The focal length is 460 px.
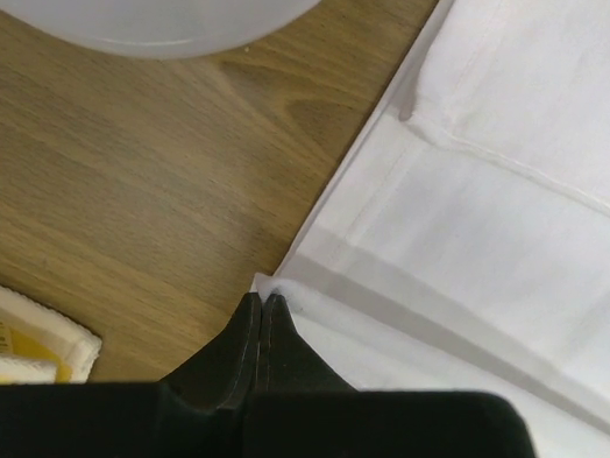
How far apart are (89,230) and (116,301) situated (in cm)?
3.3

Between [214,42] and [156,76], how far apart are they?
0.11 meters

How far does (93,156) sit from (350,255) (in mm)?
107

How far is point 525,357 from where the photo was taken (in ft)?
0.65

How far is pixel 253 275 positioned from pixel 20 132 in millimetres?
105

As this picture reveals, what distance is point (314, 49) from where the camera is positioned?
160 millimetres

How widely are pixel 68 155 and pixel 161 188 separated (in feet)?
0.12

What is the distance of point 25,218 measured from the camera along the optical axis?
180 mm

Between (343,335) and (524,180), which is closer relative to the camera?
(524,180)

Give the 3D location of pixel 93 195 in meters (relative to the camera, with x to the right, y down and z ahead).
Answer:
(-0.084, -0.013, 0.177)

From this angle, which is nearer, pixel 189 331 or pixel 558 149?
pixel 558 149

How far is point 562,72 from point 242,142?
0.11m

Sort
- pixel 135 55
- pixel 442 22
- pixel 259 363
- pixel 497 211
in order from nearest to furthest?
pixel 135 55, pixel 259 363, pixel 442 22, pixel 497 211

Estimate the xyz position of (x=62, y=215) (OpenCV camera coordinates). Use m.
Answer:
(-0.098, -0.006, 0.180)

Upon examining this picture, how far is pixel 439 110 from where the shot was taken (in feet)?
0.55

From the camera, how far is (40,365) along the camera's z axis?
0.17 metres

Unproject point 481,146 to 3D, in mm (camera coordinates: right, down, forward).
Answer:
(64, -30, 170)

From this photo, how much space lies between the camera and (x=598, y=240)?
182 mm

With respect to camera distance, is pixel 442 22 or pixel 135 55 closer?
pixel 135 55

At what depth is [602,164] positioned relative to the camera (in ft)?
0.57

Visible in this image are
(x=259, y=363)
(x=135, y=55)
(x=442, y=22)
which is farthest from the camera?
(x=442, y=22)

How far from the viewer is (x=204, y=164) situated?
0.568ft

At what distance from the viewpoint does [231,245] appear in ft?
0.60
